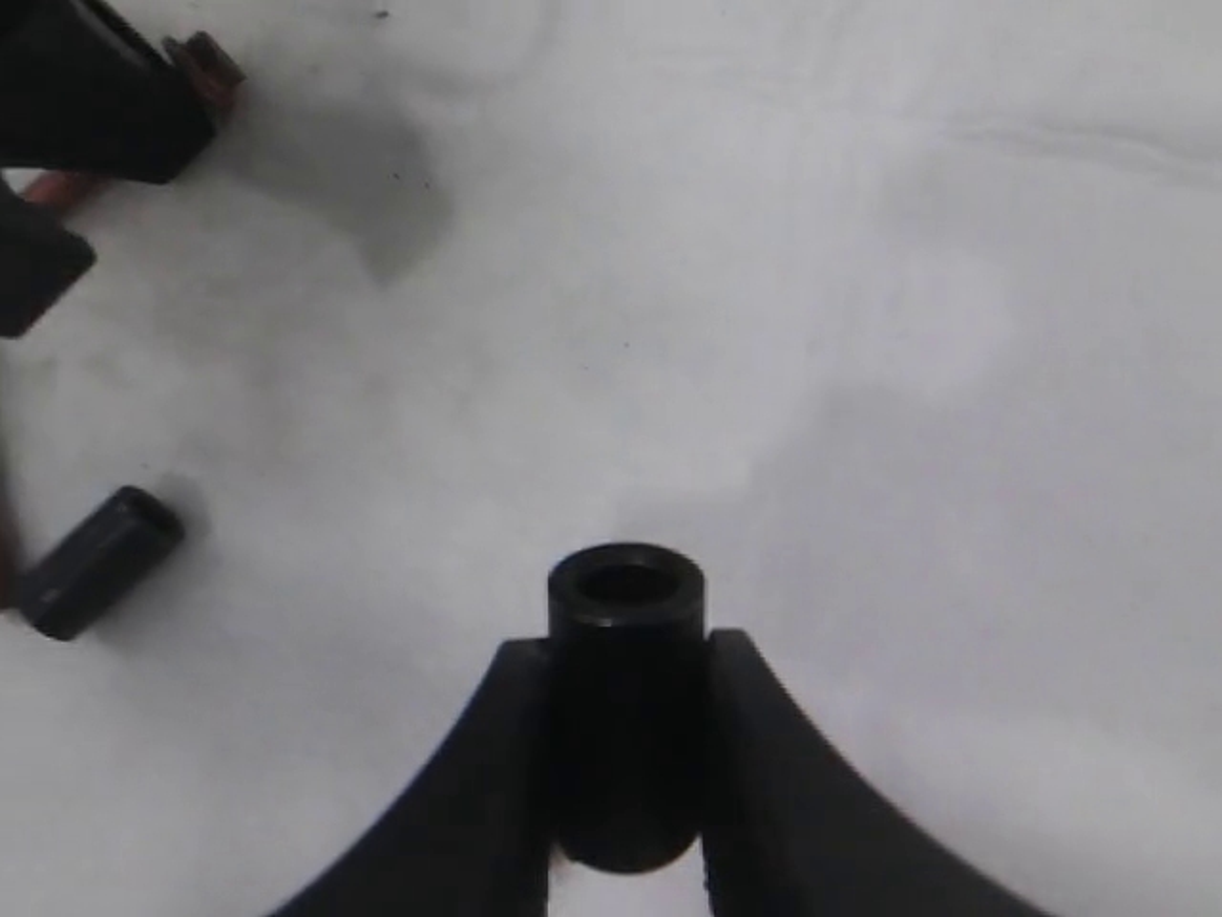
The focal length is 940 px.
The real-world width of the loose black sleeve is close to 0.018 m.
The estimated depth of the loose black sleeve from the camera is 0.211 m.
